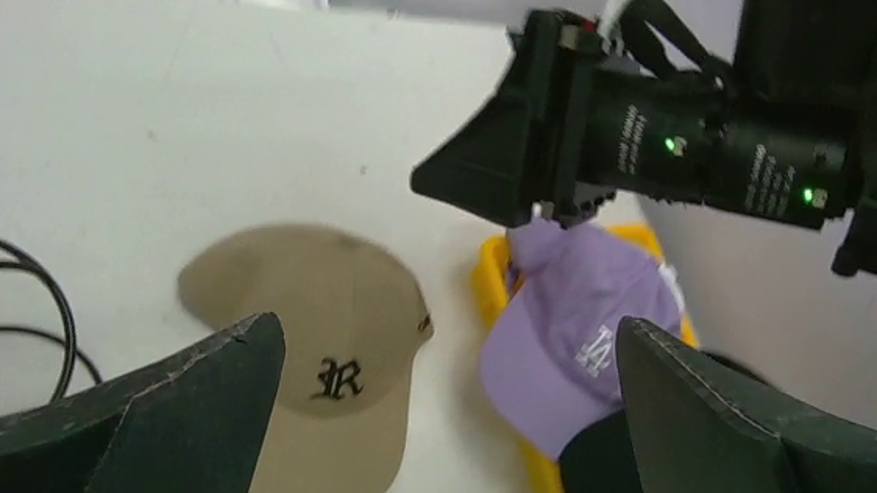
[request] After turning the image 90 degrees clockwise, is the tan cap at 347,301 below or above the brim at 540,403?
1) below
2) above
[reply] 2) above
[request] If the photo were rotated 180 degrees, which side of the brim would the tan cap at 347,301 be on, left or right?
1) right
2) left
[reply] 1) right
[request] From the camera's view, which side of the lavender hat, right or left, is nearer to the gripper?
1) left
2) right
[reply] 1) left
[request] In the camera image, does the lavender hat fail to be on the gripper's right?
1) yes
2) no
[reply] 2) no
